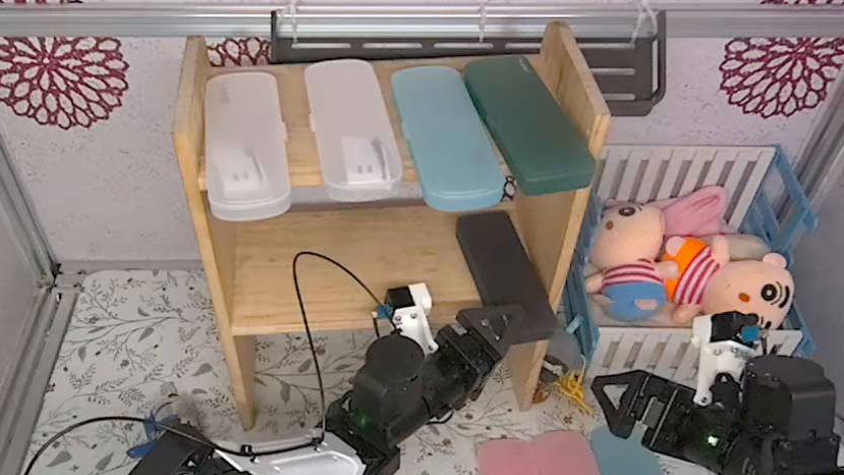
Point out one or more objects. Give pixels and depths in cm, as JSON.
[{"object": "black pencil case", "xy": [516, 305], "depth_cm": 83.7}, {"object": "pink plush doll", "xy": [633, 269], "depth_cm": 105.4}, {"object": "wooden two-tier shelf", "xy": [564, 63], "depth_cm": 77.3}, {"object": "teal pencil case on top", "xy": [458, 169], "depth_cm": 70.3}, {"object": "dark green pencil case", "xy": [543, 152], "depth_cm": 71.3}]
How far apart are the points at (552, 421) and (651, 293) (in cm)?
22.7
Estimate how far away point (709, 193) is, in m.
1.13
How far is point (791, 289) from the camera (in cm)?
101.2
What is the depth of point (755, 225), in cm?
117.3
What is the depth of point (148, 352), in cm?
113.2
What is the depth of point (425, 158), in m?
0.71
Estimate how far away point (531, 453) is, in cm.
101.2
